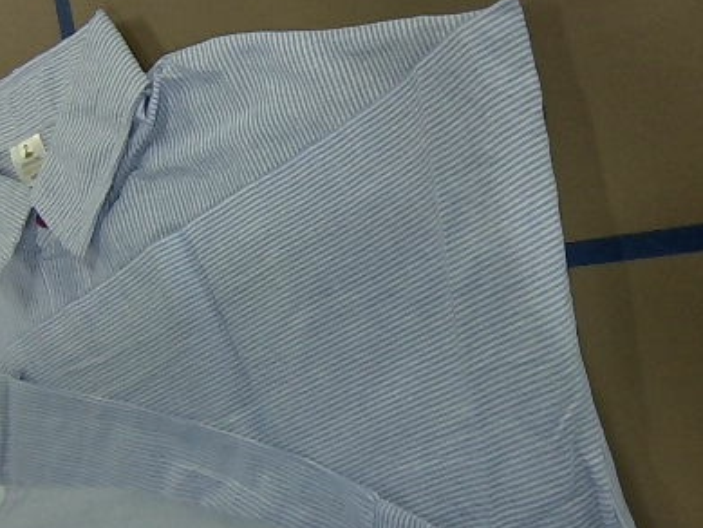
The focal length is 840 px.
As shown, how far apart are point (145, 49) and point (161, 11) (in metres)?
0.021

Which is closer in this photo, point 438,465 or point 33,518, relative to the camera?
point 33,518

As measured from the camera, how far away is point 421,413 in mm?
357

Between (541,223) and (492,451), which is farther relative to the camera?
(492,451)

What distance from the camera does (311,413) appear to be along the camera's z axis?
384 mm

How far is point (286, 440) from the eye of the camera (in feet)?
1.292

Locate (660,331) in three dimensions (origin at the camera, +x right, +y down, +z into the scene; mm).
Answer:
(114, 25, 307)

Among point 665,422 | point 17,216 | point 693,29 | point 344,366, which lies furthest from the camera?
point 17,216

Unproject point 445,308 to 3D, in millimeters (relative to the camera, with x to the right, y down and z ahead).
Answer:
(39, 18, 343)

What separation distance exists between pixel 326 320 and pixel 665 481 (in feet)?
0.499

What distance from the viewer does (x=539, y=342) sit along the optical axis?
32.5 centimetres

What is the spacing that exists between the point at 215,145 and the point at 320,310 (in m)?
0.091

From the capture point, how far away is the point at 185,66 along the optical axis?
0.385 meters

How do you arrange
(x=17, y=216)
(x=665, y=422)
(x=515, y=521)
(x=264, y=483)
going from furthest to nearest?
(x=17, y=216) > (x=264, y=483) > (x=515, y=521) > (x=665, y=422)

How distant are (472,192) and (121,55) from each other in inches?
7.37

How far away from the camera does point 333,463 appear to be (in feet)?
1.254

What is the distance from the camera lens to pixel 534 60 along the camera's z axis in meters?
0.309

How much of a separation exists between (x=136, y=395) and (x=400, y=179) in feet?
0.624

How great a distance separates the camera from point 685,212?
0.297m

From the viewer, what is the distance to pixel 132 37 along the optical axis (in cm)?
40.9

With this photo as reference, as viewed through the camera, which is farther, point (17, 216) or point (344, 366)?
point (17, 216)

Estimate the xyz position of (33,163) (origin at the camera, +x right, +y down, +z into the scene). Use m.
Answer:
(-0.170, -0.054, 0.451)

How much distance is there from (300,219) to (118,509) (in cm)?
14.9
